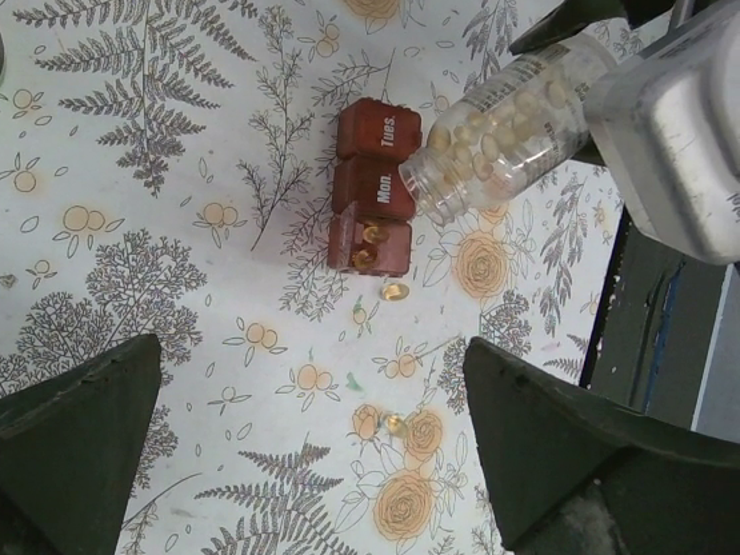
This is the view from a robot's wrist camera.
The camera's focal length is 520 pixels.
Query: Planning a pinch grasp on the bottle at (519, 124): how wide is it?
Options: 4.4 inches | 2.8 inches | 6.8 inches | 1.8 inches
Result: 1.8 inches
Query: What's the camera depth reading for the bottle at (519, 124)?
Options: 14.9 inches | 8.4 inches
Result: 8.4 inches
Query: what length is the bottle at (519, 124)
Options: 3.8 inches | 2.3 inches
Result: 3.8 inches
